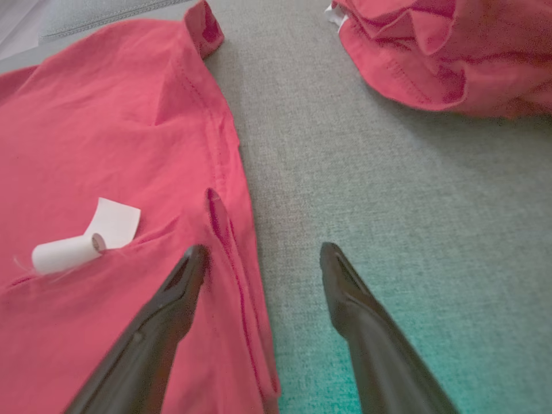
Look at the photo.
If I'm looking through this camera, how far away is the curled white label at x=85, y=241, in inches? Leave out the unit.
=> 3.9
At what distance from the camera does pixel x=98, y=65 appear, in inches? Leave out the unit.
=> 7.6
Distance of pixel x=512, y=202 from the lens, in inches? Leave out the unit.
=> 4.7
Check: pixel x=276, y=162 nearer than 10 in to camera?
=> yes
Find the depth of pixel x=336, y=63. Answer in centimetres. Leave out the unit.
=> 17.9
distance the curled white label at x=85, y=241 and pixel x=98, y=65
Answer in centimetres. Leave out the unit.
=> 15.3
